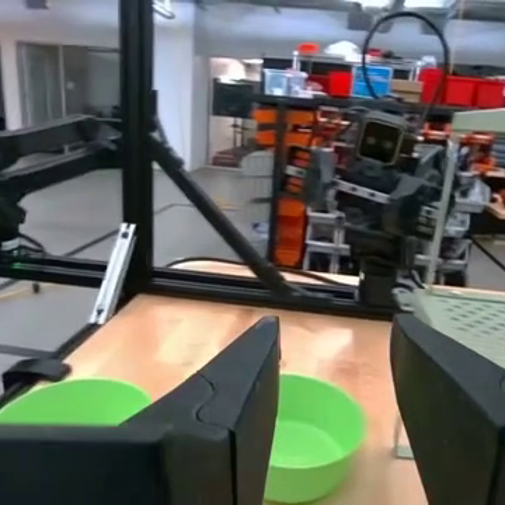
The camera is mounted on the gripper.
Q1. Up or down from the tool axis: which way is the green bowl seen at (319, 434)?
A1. down

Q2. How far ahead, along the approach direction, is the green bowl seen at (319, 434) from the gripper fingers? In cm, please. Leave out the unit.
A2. 22.7

